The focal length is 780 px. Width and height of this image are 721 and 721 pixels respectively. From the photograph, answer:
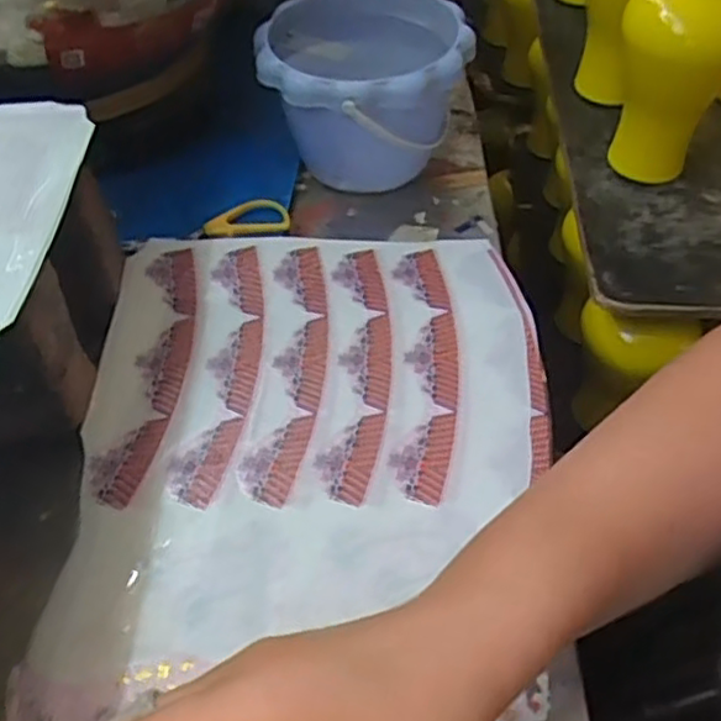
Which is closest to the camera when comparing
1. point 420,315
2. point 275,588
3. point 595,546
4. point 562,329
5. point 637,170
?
point 595,546

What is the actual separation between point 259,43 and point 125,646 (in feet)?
1.366

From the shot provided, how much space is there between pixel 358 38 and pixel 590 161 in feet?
0.878

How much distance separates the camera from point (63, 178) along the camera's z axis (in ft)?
1.392

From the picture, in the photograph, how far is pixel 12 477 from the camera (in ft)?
1.486

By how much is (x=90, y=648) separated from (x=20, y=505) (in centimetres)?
9.9

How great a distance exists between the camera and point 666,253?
679mm

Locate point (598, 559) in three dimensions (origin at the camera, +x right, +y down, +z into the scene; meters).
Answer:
(0.089, 0.074, 0.296)

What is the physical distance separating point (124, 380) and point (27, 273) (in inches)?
5.14

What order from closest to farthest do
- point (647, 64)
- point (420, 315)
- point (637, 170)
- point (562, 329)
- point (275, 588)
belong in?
point (275, 588) < point (420, 315) < point (647, 64) < point (637, 170) < point (562, 329)

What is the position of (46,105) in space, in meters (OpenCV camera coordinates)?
(-0.194, -0.157, 0.471)

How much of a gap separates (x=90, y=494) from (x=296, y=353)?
0.509ft

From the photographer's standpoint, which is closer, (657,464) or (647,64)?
(657,464)

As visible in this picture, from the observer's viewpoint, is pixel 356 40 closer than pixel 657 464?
No

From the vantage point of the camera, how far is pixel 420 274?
56.3 cm

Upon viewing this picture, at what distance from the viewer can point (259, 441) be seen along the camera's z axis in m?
0.474

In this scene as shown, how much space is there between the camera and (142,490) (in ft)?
1.491

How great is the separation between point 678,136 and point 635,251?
14.9cm

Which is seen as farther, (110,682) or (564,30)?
(564,30)

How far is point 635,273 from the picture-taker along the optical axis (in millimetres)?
660

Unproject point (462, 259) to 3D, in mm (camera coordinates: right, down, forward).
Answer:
(75, -74, 573)

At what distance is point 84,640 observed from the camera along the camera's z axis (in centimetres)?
40.3

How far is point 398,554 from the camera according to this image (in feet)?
1.387
